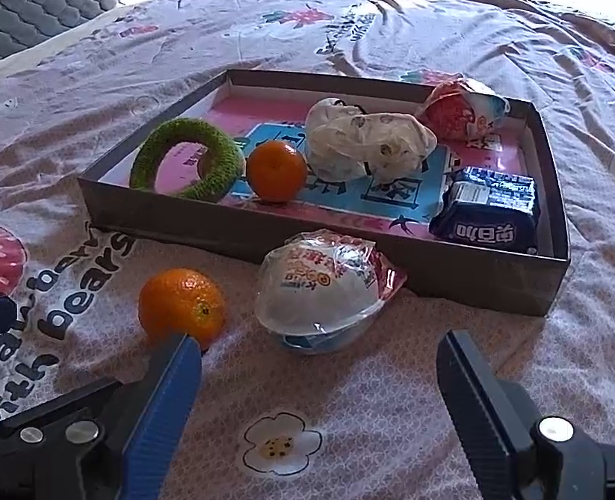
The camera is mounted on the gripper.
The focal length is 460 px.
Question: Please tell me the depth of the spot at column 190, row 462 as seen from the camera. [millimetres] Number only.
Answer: 169

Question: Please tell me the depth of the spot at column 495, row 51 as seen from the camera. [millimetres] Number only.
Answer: 522

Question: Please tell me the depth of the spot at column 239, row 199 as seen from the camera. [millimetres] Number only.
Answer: 300

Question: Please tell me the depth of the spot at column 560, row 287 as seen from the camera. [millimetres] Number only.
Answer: 229

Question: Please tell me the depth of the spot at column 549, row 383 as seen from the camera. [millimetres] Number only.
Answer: 183

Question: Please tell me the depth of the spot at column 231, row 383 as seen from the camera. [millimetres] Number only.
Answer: 194

